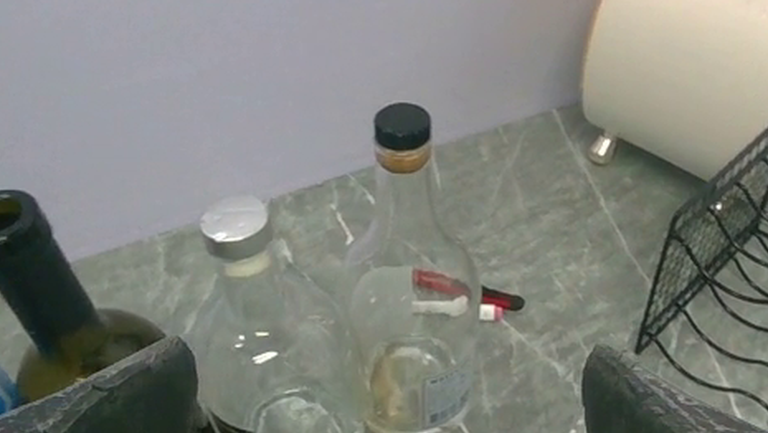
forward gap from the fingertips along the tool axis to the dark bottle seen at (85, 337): 9 centimeters
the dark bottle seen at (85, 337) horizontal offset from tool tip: left by 13 centimeters
